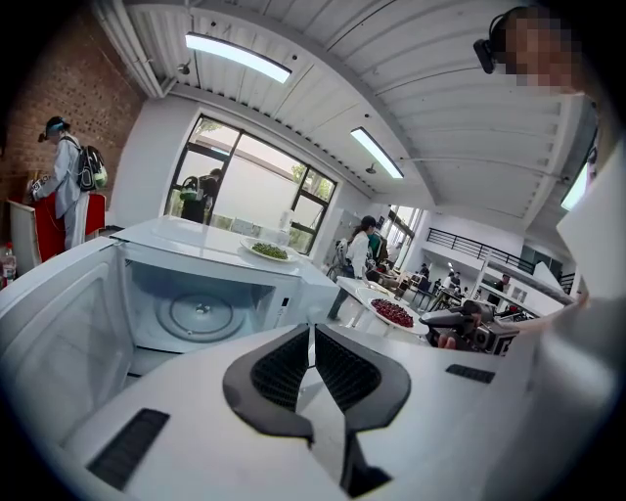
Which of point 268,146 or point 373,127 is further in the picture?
point 268,146

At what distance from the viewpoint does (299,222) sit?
12.605ft

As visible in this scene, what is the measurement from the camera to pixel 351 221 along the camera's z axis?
12.034 ft

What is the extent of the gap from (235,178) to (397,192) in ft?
13.225

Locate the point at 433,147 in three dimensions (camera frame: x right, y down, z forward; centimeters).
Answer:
(173.8, -154.0, 150.7)

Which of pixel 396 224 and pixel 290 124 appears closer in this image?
pixel 290 124

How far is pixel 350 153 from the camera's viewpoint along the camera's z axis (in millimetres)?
2717

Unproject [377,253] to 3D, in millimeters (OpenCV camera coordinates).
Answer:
(2066, 7, 4580)

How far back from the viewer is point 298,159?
3.211 meters

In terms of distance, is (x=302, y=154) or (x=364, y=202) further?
(x=364, y=202)

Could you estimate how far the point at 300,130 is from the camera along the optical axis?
97.81 inches

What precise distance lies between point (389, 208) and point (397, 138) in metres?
3.772

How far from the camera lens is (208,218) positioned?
107.25 inches

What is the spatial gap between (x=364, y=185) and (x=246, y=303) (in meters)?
4.426

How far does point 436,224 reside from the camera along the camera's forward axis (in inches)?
200.66

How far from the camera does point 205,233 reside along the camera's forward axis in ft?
1.097

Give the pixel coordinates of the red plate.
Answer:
(391, 314)

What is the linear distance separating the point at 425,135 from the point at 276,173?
2936mm
